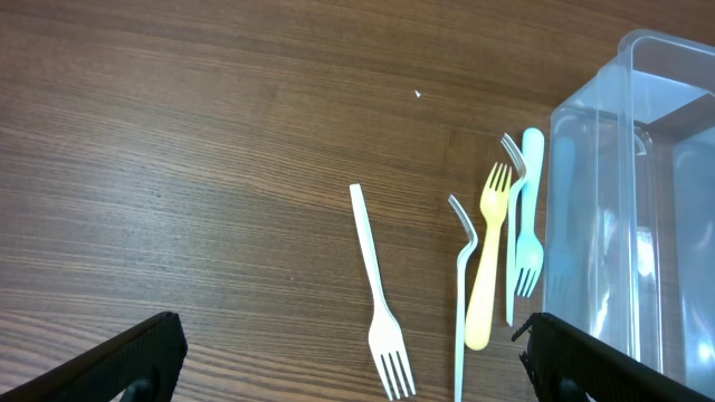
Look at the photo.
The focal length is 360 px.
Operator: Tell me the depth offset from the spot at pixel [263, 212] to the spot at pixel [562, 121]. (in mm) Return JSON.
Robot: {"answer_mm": 53}
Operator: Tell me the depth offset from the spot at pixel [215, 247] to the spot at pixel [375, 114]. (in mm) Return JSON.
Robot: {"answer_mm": 50}
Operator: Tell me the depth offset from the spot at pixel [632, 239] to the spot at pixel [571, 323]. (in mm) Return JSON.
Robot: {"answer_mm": 73}
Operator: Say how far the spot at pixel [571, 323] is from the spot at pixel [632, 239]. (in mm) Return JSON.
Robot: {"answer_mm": 106}
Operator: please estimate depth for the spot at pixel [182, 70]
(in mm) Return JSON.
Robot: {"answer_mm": 316}
